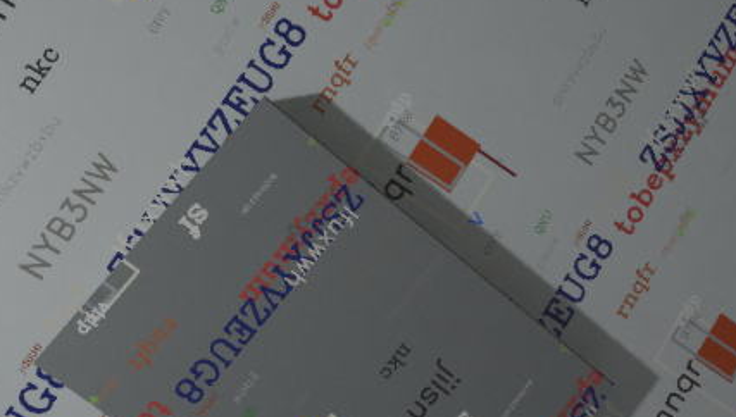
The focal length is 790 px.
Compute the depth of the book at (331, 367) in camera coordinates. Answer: 31.8cm.
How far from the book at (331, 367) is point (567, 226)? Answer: 12.2cm.
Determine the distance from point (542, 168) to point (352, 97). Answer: 8.9cm.
